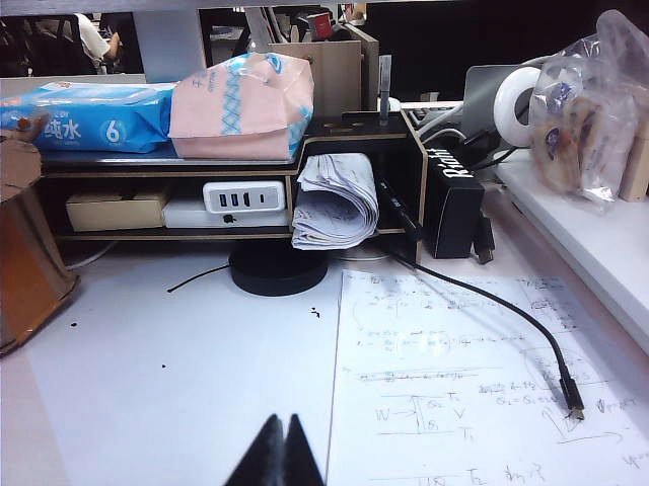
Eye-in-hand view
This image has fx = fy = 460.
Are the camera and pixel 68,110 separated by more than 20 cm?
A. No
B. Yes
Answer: B. Yes
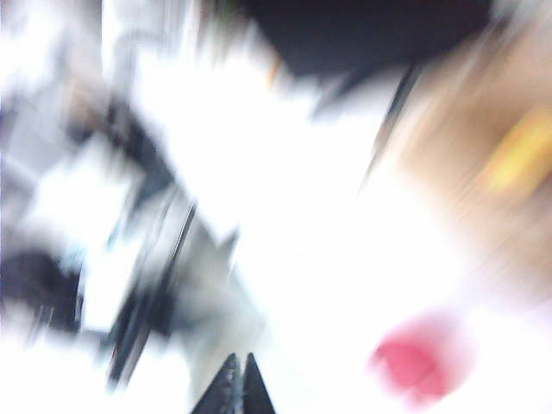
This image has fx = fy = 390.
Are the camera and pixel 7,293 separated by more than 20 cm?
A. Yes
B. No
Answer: A. Yes
